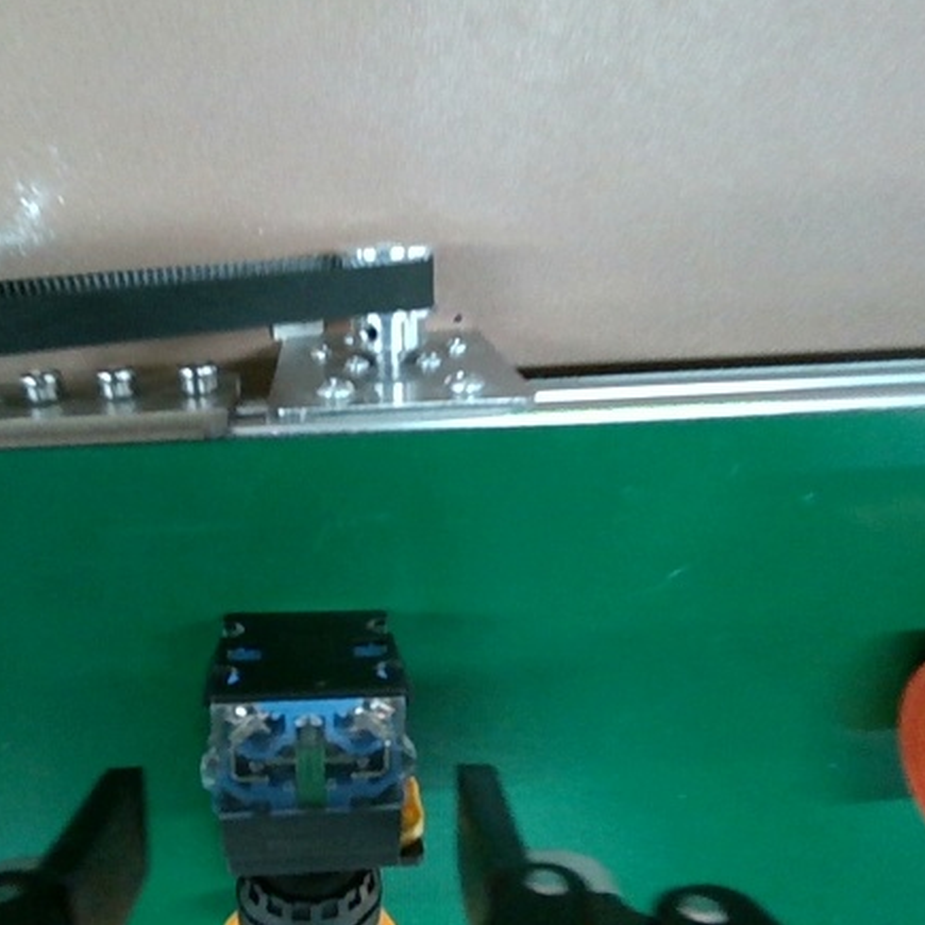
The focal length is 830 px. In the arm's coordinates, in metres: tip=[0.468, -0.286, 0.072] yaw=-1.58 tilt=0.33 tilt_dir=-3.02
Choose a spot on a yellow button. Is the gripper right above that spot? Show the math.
Yellow button: pixel (307, 772)
Spot straight below the gripper: (301, 805)
Offset right in the picture ≈ 0.003 m
Offset up in the picture ≈ 0.022 m
Picture right, in the arm's axes = (cos(yaw), sin(yaw)) = (cos(-1.58), sin(-1.58)) = (-0.009, -1.000)
Picture up, in the arm's axes = (-sin(yaw), cos(yaw)) = (1.000, -0.009)
Move = offset right * picture right + offset up * picture up = 0.003 * (-0.009, -1.000) + 0.022 * (1.000, -0.009) = (0.022, -0.003) m
Target = tip + move = (0.468, -0.286) + (0.022, -0.003) = (0.490, -0.289) m
Distance to move = sqrt(0.022^2 + (-0.003)^2) = 0.022 m
Lined up (within 0.02 m)? 0.022 >= 0.02, so no
